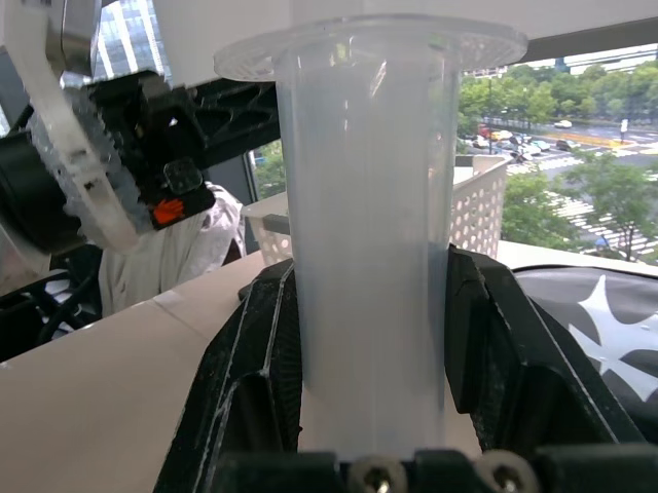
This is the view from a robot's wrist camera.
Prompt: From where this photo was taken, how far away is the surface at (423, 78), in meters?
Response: about 0.071 meters

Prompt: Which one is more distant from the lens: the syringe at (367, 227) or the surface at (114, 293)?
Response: the surface at (114, 293)

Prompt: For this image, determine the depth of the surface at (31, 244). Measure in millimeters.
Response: about 147 millimeters

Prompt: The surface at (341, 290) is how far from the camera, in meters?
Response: about 0.079 meters

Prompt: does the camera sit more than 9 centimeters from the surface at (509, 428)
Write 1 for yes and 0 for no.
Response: 0

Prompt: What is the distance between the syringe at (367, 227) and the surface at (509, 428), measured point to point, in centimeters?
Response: about 4.0 centimeters

